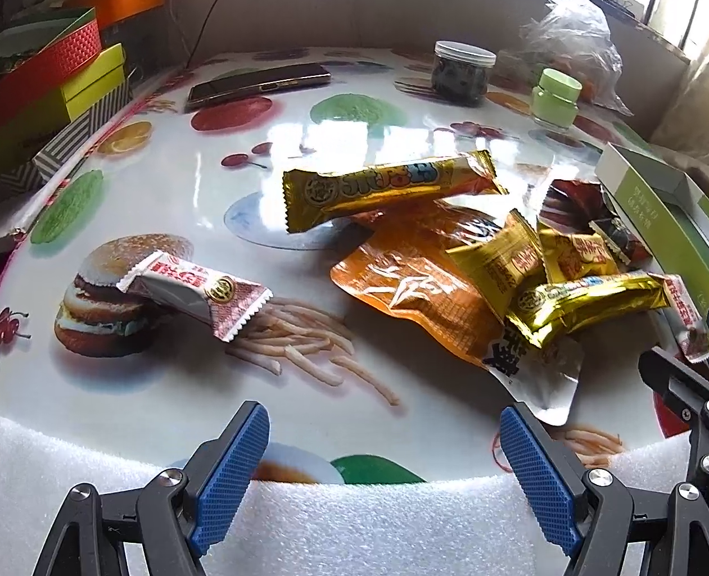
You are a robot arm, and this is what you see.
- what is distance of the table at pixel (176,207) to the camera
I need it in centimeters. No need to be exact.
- About 20 cm.
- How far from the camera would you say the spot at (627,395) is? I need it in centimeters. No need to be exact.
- About 13 cm.
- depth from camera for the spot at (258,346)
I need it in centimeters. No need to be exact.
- About 14 cm.
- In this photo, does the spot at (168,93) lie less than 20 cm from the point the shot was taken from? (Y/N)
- N.
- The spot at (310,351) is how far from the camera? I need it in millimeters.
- About 143 mm.
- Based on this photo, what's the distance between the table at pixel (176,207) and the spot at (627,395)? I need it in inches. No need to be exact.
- About 11 in.
